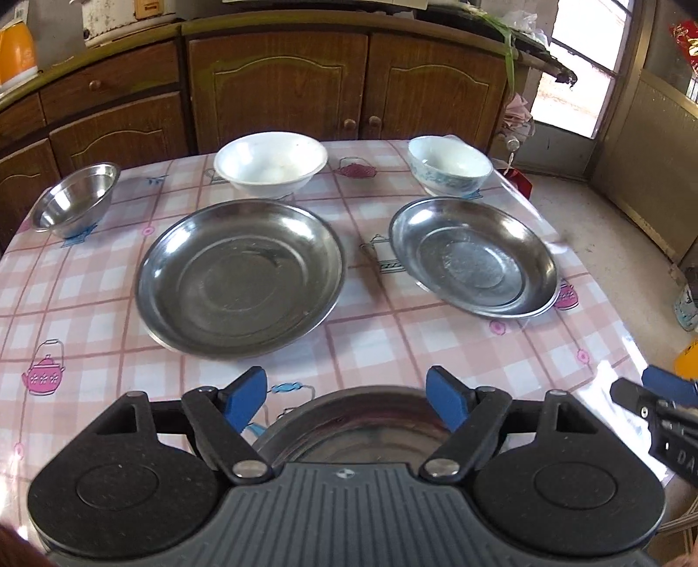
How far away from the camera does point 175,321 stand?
0.907ft

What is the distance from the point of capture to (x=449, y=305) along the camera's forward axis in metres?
0.324

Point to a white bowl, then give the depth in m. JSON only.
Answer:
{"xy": [271, 163], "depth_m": 0.450}

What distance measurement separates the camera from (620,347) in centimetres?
30.0

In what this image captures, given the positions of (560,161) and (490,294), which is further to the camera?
(560,161)

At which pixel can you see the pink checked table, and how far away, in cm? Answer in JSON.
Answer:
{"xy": [384, 344], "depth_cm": 28.9}

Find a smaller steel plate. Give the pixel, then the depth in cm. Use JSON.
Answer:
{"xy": [473, 257], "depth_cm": 37.7}

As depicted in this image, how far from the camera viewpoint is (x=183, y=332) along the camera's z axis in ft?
0.880

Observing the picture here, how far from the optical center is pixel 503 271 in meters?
0.367

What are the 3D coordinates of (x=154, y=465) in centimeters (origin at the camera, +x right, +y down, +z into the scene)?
(-4.2, 3.6, 5.5)

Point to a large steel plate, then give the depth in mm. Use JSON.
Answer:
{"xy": [240, 277], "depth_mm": 324}

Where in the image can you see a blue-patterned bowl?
[449,165]

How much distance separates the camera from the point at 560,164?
1649mm

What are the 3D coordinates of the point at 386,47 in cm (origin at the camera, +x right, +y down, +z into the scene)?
(8.3, -52.9, 53.8)

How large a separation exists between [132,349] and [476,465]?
30.5 centimetres

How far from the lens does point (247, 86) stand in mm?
551

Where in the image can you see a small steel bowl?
(73, 201)

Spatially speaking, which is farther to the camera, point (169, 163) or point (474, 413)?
point (169, 163)

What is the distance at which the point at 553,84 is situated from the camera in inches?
49.23

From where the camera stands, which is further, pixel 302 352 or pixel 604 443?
pixel 302 352

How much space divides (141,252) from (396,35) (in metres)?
0.638

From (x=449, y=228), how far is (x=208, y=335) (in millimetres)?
320

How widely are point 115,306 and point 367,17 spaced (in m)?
0.669
